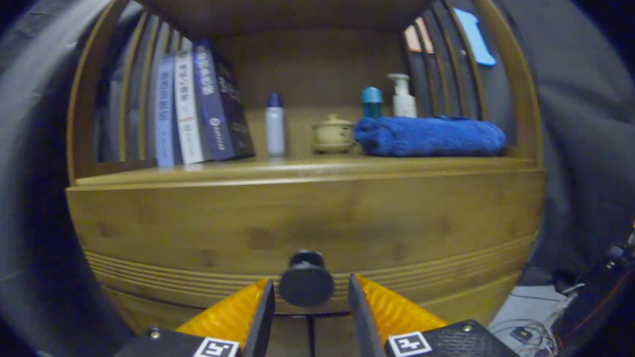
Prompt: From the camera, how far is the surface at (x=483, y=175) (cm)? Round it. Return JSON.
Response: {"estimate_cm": 17}

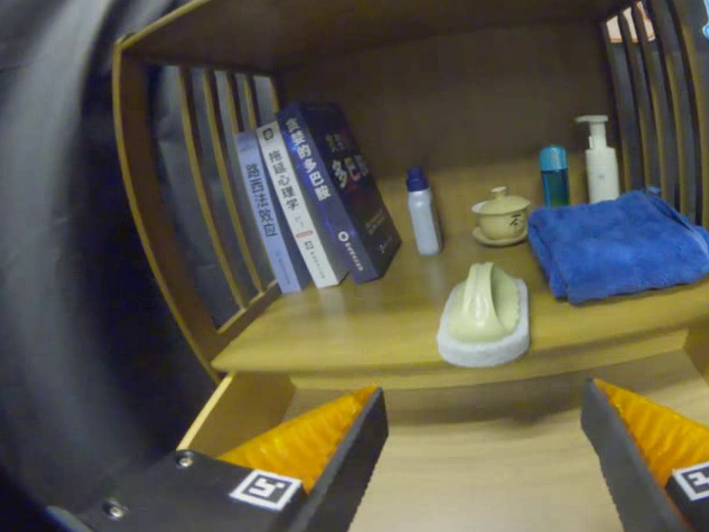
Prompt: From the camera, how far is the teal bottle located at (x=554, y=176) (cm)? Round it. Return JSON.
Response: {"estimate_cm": 43}

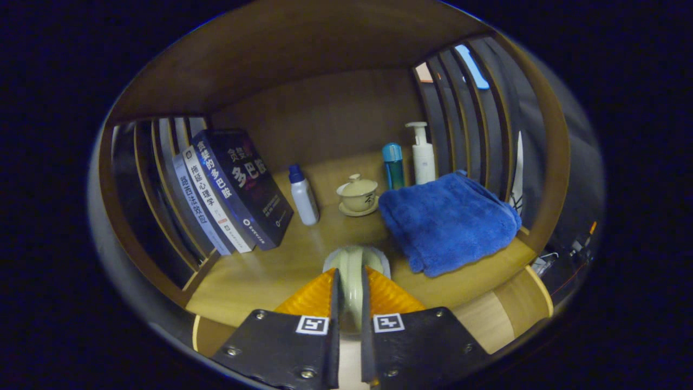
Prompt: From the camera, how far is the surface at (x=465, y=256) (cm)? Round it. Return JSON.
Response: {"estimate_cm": 16}

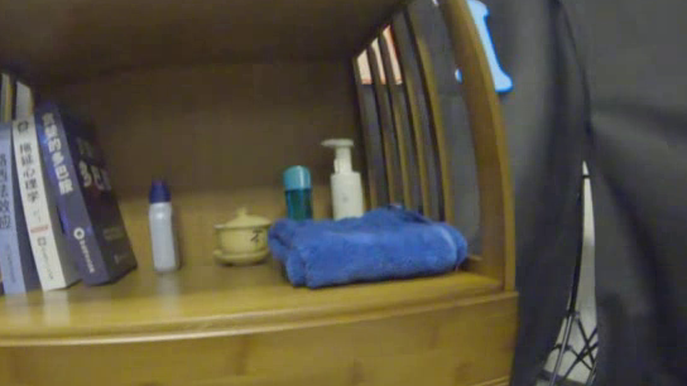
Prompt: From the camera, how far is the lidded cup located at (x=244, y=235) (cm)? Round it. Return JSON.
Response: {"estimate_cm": 51}

